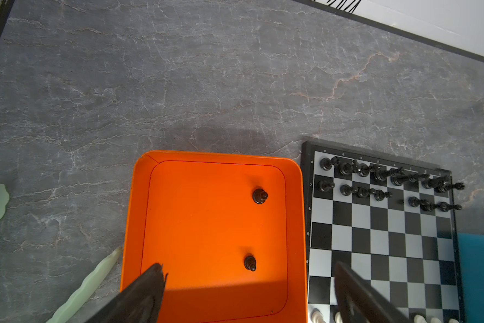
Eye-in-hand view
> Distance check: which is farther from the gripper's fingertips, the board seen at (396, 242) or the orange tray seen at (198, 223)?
board
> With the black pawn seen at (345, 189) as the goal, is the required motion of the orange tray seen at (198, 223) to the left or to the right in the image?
right
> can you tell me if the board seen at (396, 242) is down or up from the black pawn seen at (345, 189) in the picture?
down
